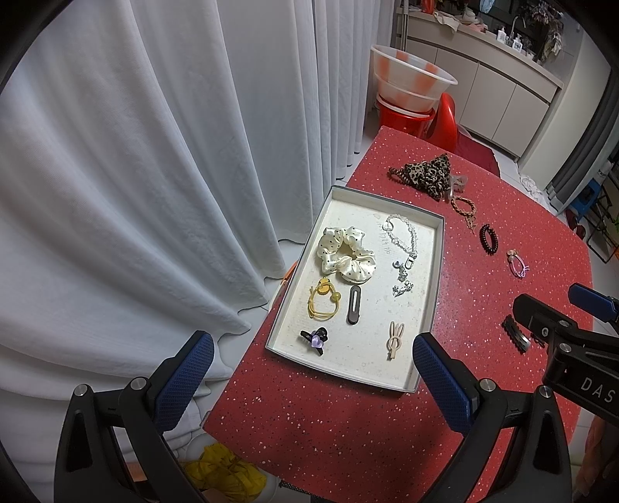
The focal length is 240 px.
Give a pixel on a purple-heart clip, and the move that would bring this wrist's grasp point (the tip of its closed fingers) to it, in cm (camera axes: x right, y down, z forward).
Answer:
(315, 338), offset (0.4, 6.5, 17.6)

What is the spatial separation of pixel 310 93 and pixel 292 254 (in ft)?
2.163

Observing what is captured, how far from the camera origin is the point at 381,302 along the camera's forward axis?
0.342 metres

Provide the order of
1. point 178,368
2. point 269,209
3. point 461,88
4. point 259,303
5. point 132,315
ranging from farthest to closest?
1. point 461,88
2. point 259,303
3. point 269,209
4. point 132,315
5. point 178,368

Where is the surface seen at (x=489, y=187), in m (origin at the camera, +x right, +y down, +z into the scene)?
(0.430, -0.185, 0.441)

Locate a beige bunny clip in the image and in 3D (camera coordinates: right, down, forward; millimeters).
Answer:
(394,338), at (118, 107, 317)

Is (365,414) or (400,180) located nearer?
(365,414)

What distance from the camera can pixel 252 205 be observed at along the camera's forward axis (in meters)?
0.553

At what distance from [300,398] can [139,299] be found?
1.220ft

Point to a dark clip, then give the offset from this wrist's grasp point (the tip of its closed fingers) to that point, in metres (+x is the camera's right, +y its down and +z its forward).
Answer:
[353, 303], offset (0.061, 0.024, 0.212)

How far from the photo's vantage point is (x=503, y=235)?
0.382 meters

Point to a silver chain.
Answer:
[404,251]

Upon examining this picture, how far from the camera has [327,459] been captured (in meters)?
0.252

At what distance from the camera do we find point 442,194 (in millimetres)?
430

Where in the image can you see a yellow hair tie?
(323, 303)

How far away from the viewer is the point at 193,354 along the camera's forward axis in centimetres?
8.9

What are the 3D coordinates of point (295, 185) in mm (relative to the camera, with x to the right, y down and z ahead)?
(-52, -238, 706)

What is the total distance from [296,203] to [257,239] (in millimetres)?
194

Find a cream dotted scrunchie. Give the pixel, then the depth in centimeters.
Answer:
(346, 253), 36.7 centimeters

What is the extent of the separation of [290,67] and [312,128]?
0.239 m

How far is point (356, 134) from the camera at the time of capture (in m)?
1.107

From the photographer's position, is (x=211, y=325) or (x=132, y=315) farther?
(x=211, y=325)

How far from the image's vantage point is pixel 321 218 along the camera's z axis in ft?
1.291
